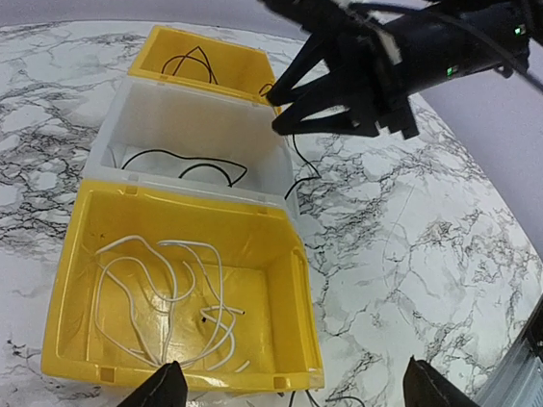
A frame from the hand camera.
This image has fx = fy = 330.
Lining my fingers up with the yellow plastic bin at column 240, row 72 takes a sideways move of 66 mm to the left.
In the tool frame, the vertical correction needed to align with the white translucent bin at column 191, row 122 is 44 mm up.
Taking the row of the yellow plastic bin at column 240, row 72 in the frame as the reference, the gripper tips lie below it.
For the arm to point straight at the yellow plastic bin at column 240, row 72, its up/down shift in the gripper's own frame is 89 mm up.
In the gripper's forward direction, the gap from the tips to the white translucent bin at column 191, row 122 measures 234 mm.
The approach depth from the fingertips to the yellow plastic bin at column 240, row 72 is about 352 mm.
